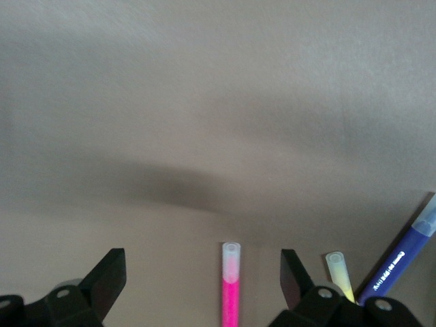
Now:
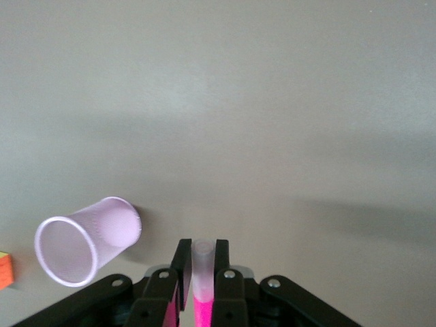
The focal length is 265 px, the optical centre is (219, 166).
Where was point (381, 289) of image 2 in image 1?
[218, 220]
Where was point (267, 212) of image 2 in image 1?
[51, 98]
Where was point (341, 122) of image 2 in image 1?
out of view
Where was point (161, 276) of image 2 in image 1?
on the gripper
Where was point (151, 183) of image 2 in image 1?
out of view
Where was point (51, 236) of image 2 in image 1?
out of view
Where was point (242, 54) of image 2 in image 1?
out of view
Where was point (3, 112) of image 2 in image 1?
out of view
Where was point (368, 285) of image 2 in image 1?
[203, 215]
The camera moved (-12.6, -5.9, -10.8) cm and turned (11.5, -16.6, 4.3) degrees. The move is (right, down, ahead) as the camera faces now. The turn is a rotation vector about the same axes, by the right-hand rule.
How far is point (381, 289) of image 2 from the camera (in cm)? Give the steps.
In image 1: (218, 220)
Lens distortion: small
Without the rotation = (218, 220) rotated by (-11.5, 16.6, -4.3) degrees = (307, 280)
Shift in x = 307 - 381 = -74 px
Pixels from centre = 307 - 219 = 88 px
Depth = (focal length * move right - pixels from centre * move ahead) / shift = (265 * (-12.6) - 88 * (-10.8)) / (-74) = (-3339 - (-950.4)) / (-74) = -2388.6 / (-74) = 32.3 cm
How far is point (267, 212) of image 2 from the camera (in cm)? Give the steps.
In image 1: (51, 98)
Lens distortion: small
Without the rotation = (51, 98) rotated by (-11.5, 16.6, -4.3) degrees = (145, 166)
Shift in x = 145 - 267 = -122 px
Pixels from centre = 145 - 219 = -74 px
Depth = (focal length * move right - pixels from centre * move ahead) / shift = (265 * (-12.6) - (-74) * (-10.8)) / (-122) = (-3339 - 799.2) / (-122) = -4138.2 / (-122) = 33.9 cm
